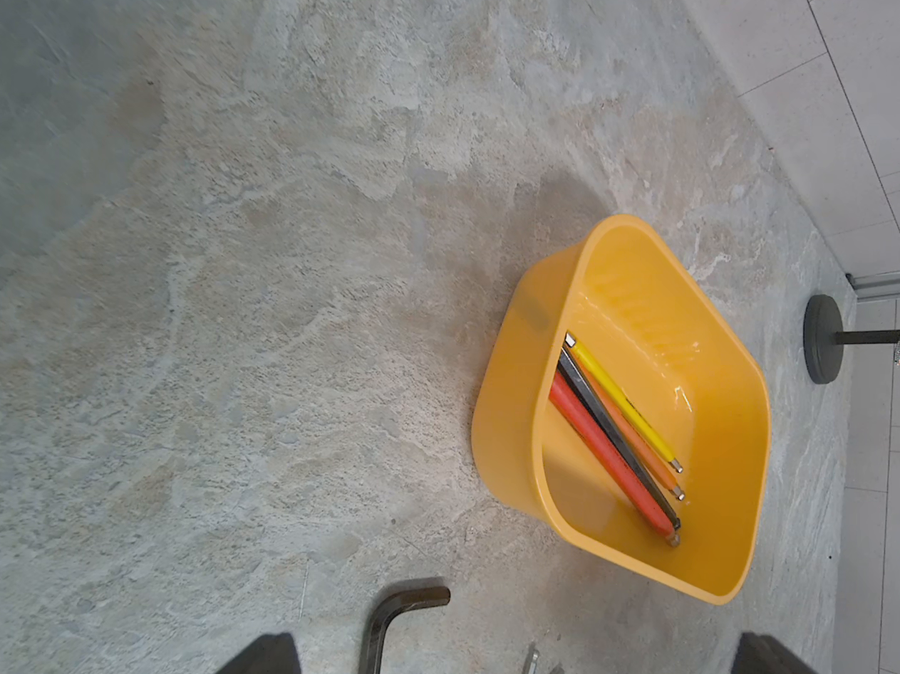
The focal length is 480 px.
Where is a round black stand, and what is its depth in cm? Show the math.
Position in the image: (820, 313)
Opposite edges: (823, 295), (823, 383)
Size in pixels = 383 - 295 = 88 px
Real size ≈ 10.8 cm
Distance from the camera = focal length · real size / size in pixels = 480 · 10.8 / 88 = 58.9 cm
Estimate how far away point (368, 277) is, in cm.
21.7
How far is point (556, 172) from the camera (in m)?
0.302
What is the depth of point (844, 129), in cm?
52.6
